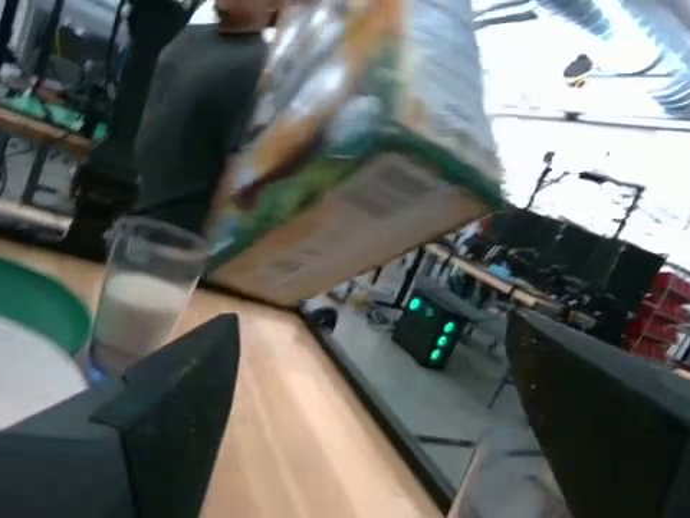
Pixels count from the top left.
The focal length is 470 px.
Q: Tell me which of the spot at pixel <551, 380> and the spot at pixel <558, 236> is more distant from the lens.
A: The spot at pixel <558, 236>
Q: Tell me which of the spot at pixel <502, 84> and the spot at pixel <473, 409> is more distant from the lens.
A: The spot at pixel <502, 84>
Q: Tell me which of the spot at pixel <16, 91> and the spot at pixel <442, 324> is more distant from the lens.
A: The spot at pixel <442, 324>
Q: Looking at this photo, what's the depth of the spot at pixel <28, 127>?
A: About 2.22 m
